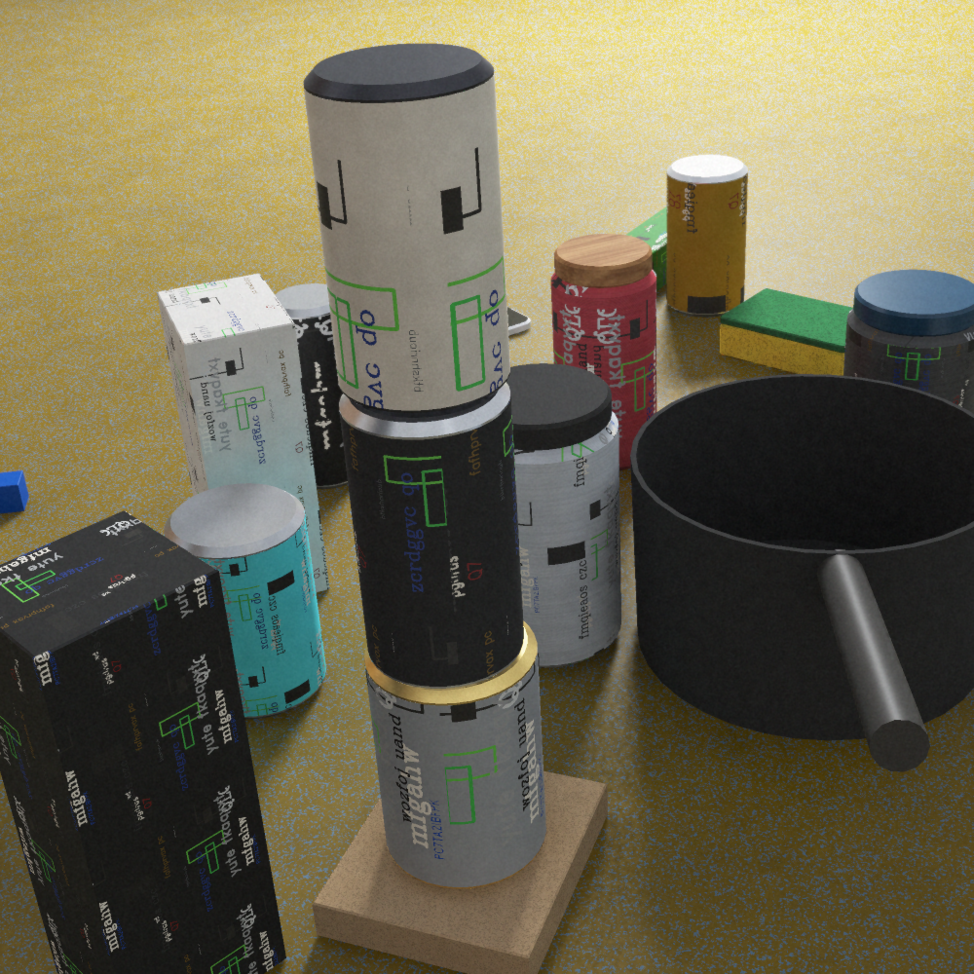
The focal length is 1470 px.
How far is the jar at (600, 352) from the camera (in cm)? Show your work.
Actual size: about 6.8 cm
Endpoints: (553, 352), (655, 352)
Size in the image = 655 - 553 = 102 px
Depth = focal length * actual size / size in the image = 1470 * 6.8 / 102 = 98.0 cm
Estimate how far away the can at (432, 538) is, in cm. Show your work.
Actual size: about 6.4 cm
Endpoints: (355, 544), (518, 533)
Size in the image = sqrt((518 - 355)^2 + (544 - 533)^2) = 163 px
Depth = focal length * actual size / size in the image = 1470 * 6.4 / 163 = 57.7 cm
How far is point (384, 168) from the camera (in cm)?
49.0
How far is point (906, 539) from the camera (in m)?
0.883
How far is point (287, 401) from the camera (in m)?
0.838
